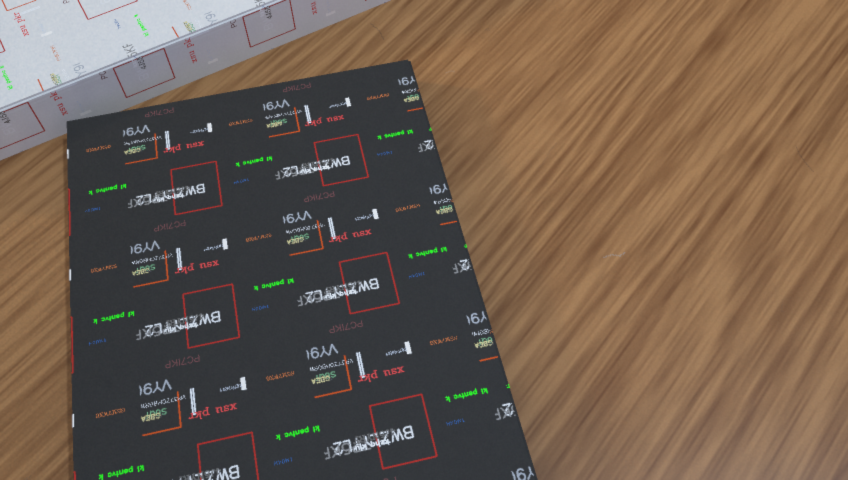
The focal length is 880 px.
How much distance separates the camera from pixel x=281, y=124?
13 inches
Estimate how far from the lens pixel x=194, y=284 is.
12 inches
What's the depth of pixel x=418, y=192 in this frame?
13 inches
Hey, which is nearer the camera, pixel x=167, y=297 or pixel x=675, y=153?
Pixel x=167, y=297
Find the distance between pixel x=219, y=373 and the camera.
11 inches
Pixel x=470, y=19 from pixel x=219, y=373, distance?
8 inches
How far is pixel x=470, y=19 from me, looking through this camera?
15 inches
